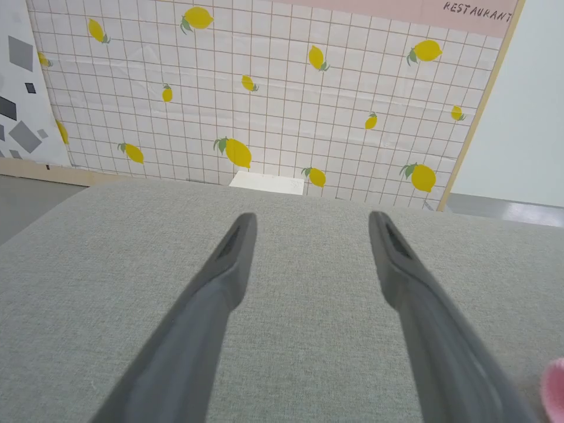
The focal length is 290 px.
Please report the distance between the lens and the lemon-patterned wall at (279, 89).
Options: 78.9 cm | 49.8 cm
78.9 cm
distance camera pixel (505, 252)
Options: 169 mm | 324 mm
324 mm
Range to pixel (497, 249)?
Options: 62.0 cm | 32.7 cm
32.7 cm
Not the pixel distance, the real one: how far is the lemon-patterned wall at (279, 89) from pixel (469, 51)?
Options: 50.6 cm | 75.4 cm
50.6 cm
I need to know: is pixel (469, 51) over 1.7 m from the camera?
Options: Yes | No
No
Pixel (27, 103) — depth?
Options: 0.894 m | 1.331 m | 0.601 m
0.894 m
